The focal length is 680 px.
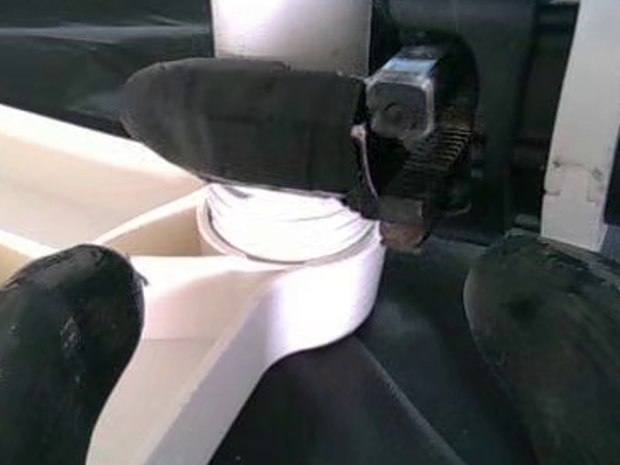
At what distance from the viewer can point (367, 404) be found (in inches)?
7.51

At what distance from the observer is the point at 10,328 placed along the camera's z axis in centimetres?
6.8

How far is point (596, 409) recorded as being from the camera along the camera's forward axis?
7.0cm

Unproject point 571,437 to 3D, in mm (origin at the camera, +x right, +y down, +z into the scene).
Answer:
(28, 22, 74)

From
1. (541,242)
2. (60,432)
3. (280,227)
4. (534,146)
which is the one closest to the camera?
(60,432)

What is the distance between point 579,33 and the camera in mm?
107

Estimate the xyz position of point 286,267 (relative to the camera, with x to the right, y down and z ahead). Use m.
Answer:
(-0.006, 0.009, 0.174)

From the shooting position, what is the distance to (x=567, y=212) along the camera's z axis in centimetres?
12.0

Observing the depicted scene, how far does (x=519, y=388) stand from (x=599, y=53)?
5.6cm

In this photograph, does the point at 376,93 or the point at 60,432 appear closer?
the point at 60,432

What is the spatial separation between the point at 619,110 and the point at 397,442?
107 millimetres

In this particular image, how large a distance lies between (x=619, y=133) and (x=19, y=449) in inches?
3.92

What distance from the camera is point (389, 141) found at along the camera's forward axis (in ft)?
0.396

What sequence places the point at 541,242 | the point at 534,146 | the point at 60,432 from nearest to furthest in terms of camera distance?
the point at 60,432, the point at 541,242, the point at 534,146

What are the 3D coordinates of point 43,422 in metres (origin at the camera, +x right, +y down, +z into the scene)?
(-0.026, 0.019, 0.063)

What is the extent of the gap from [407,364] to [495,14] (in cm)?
11.4

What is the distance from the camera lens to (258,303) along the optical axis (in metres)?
0.172

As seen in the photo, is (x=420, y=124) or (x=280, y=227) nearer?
(x=420, y=124)

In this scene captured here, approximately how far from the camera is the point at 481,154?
126 mm

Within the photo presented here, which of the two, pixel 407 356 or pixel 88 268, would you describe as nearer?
pixel 88 268

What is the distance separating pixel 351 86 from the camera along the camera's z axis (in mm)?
118

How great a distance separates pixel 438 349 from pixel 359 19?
10.7 cm
